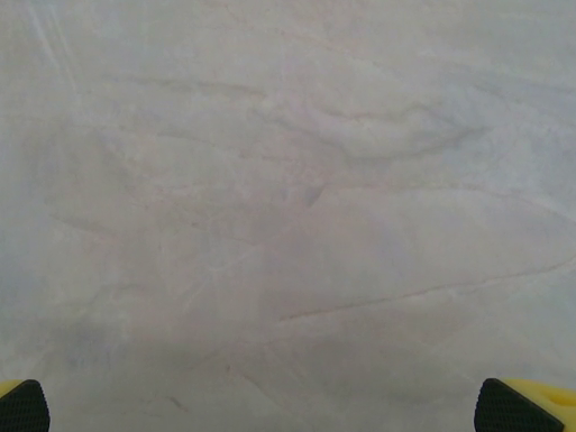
Tell me the distance from the viewpoint to the spot at pixel 313,329. Answer in millimetres.
139
What is the depth value of the spot at pixel 129,354 (millimetres)?
130
Compute the depth of the spot at pixel 259,301 in camera coordinates. Answer in millimetres.
143
dist the spot at pixel 313,329 to the spot at pixel 285,71 (millimetres)?
128
